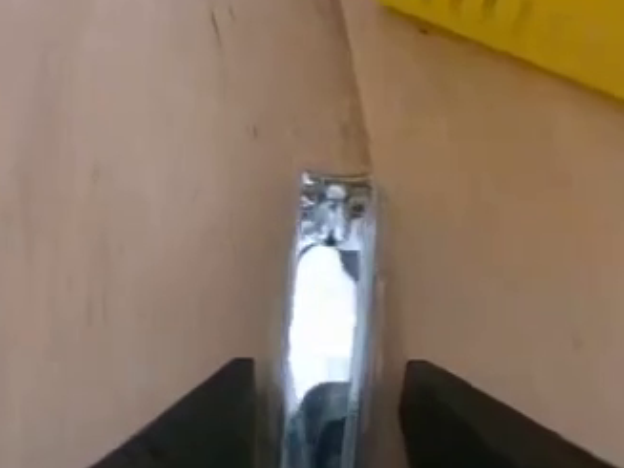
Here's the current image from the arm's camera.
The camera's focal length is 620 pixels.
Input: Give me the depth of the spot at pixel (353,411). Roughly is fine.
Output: approximately 4 in
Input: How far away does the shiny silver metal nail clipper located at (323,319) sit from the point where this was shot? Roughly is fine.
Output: approximately 4 in
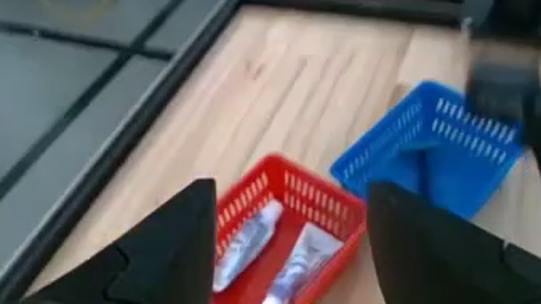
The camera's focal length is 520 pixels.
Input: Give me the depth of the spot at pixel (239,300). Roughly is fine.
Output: approximately 17 in
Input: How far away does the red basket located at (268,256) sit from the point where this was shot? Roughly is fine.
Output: approximately 18 in
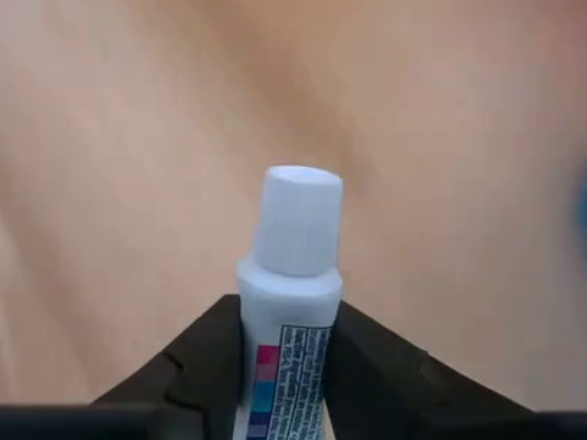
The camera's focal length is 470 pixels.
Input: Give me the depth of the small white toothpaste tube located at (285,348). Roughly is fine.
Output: approximately 3 in
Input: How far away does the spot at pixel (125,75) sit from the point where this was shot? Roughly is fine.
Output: approximately 8 in
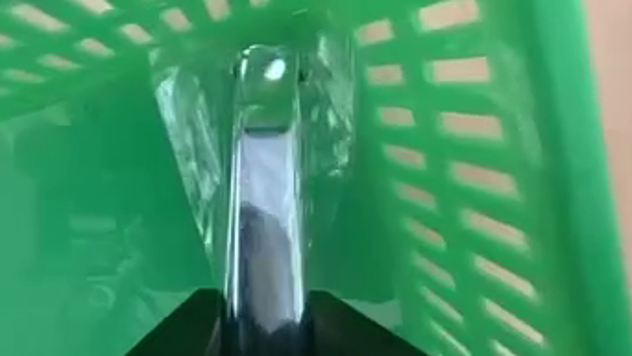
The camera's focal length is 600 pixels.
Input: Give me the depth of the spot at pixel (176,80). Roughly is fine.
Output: approximately 4 in
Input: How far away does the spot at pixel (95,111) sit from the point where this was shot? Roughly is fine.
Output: approximately 4 in
